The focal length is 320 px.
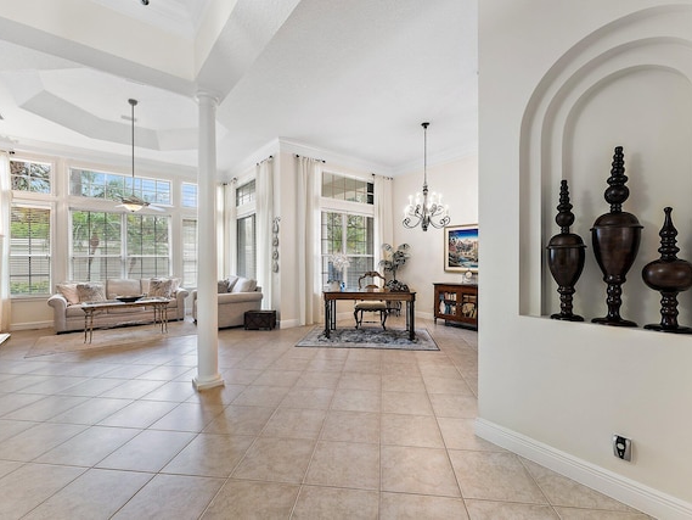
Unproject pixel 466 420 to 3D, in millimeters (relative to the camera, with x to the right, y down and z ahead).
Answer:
(904, 1204, 2371)

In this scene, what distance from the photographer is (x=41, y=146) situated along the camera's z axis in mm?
5752

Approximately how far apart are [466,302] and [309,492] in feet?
14.7

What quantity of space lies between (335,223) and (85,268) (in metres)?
5.09

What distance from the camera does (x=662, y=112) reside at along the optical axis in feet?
5.28

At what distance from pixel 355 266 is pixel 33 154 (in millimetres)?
6376

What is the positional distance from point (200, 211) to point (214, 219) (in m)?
0.15

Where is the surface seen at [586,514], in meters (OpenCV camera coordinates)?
(1.12, 1.19, 1.47)

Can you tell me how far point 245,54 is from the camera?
8.69 feet

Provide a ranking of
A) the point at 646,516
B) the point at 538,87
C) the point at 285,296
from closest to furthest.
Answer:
the point at 646,516
the point at 538,87
the point at 285,296

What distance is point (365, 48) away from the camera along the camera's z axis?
10.2ft

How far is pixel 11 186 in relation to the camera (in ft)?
18.7

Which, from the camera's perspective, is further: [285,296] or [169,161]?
[169,161]

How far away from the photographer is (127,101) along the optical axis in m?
4.44

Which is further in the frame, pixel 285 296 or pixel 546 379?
pixel 285 296

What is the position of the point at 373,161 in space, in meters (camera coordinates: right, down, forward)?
(0.60, -2.11, 6.79)

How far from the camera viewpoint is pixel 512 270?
201cm

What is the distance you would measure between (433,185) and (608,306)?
5.21m

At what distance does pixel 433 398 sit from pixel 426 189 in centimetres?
333

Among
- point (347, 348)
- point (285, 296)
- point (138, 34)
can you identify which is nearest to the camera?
point (138, 34)

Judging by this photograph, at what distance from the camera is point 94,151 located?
6184 millimetres

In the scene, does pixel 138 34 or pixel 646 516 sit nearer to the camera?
pixel 646 516

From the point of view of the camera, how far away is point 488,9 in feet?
6.88
